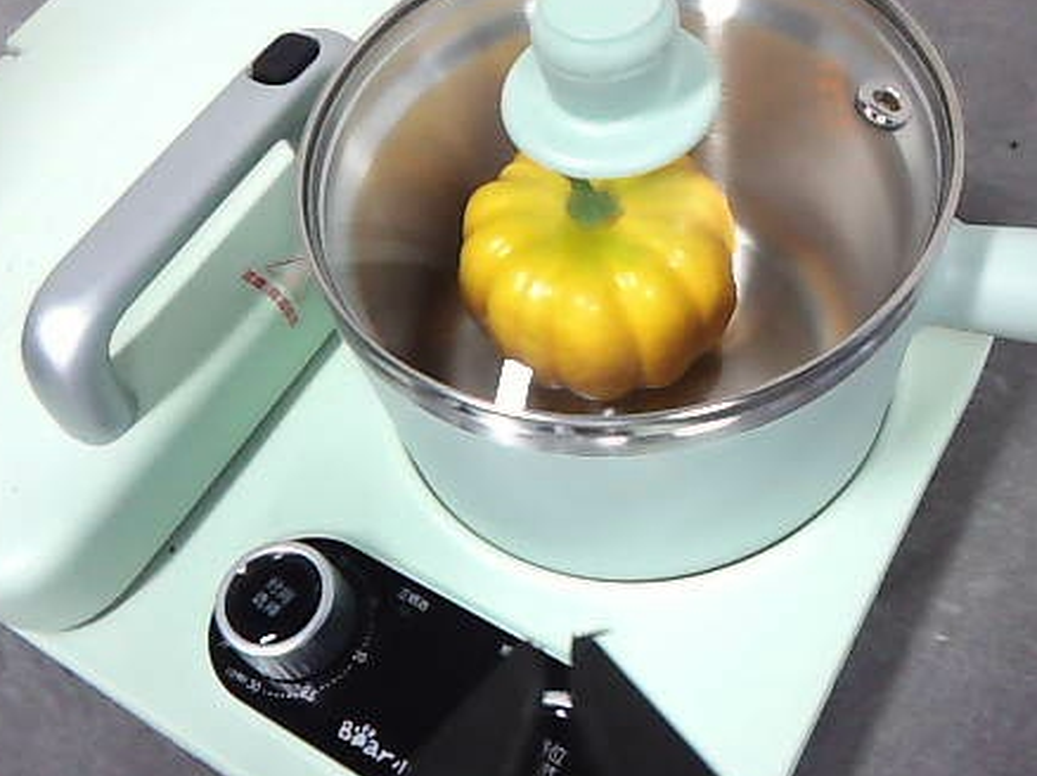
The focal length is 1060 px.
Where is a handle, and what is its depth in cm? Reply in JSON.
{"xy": [131, 244], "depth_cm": 28.6}
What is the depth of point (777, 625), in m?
0.286
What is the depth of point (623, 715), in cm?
10.1
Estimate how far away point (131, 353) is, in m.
0.301
